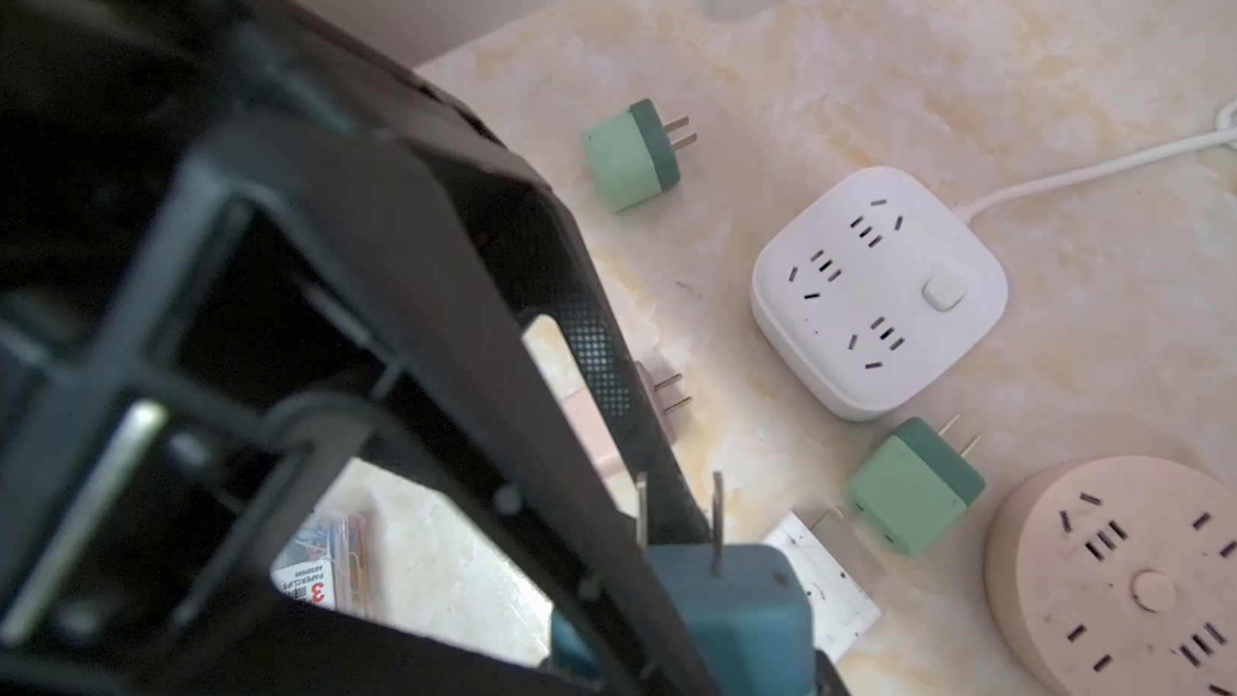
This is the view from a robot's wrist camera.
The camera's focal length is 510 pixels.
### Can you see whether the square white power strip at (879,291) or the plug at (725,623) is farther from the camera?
The square white power strip.

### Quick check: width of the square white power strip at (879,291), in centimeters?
10.3 cm.

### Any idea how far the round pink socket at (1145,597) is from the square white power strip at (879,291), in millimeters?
154 mm.

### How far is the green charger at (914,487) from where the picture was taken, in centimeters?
22.1 cm.

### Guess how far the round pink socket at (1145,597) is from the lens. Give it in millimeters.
198 mm.

